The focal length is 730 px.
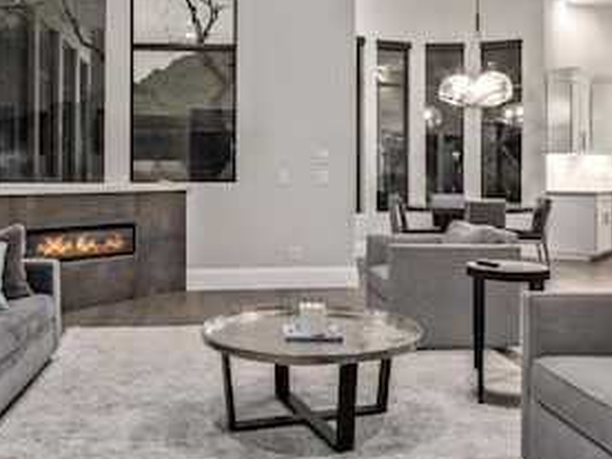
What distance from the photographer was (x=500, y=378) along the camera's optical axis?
161 inches

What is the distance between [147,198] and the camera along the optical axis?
661cm

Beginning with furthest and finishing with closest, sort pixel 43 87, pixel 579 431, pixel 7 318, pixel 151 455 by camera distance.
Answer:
pixel 43 87 > pixel 7 318 > pixel 151 455 > pixel 579 431

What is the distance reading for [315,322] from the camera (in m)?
3.15

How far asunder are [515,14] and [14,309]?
26.8 ft

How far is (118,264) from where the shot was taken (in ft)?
21.0

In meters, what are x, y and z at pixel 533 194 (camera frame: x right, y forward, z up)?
(3.02, 9.93, 0.49)

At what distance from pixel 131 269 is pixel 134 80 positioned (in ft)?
6.15

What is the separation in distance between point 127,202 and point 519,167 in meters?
5.81

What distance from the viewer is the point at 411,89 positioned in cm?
1008

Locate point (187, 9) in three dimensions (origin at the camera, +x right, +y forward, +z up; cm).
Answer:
(-117, 708, 217)

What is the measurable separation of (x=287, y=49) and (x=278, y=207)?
5.09 feet

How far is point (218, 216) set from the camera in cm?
719

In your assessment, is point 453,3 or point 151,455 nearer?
point 151,455

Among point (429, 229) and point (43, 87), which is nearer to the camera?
point (43, 87)

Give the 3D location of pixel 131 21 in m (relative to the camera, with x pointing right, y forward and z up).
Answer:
(-1.69, 6.94, 2.02)

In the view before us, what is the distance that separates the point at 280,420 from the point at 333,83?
458 cm

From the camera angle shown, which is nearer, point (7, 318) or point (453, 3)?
point (7, 318)

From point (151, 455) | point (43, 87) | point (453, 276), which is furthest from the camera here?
point (43, 87)

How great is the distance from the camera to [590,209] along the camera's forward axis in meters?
9.52

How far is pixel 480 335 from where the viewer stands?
3860 mm

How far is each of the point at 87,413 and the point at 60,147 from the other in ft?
13.5

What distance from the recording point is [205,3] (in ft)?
23.3
